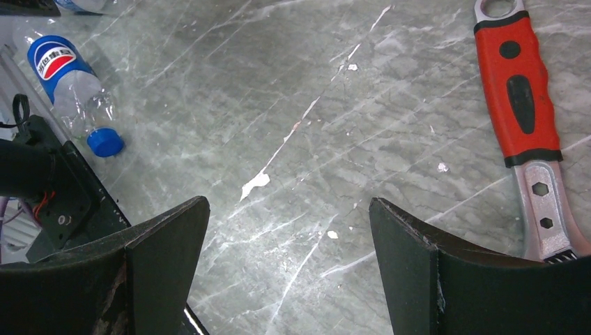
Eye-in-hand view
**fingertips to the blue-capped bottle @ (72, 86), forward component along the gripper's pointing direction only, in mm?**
199

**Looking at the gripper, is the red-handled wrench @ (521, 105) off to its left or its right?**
right

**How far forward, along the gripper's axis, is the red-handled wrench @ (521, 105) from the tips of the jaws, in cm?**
7.4

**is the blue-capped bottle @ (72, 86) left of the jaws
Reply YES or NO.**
YES

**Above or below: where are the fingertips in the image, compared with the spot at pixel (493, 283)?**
above

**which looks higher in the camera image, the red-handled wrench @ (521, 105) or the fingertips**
the red-handled wrench @ (521, 105)

